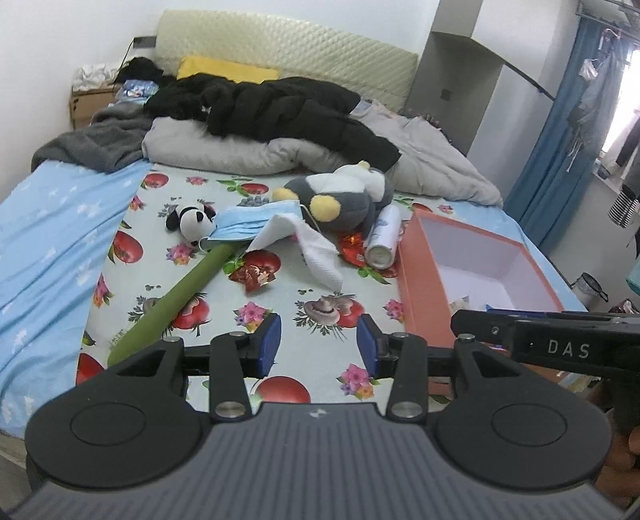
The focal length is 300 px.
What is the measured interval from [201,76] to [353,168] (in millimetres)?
724

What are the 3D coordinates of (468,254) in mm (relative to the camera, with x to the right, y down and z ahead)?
(345, 7, 634)

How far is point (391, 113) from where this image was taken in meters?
1.339

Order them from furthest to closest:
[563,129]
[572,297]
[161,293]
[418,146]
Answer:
[563,129]
[418,146]
[572,297]
[161,293]

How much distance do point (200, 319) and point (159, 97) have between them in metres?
0.918

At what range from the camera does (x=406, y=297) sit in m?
0.514

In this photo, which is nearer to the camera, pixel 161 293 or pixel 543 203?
pixel 161 293

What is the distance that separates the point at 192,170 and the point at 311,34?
5.049 ft

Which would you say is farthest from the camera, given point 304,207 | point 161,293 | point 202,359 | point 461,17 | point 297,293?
point 461,17

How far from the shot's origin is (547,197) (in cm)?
191.9

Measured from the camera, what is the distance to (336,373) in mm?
391

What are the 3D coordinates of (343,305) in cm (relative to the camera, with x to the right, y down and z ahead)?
(4.1, 9.2, 50.0)

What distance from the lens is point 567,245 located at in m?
1.898

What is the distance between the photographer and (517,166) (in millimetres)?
2130

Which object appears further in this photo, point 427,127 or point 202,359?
point 427,127

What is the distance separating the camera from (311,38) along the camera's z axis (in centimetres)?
163.1

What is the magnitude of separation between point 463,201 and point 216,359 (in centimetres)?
112.8

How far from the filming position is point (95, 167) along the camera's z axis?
62.4 cm

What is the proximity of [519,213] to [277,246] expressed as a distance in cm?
257.4

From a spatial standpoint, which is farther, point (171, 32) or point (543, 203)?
point (543, 203)

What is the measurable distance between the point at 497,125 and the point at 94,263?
7.982 feet

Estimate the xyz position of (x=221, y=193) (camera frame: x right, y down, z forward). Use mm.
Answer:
(-230, -134, 667)

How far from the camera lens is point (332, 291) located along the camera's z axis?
0.522 m
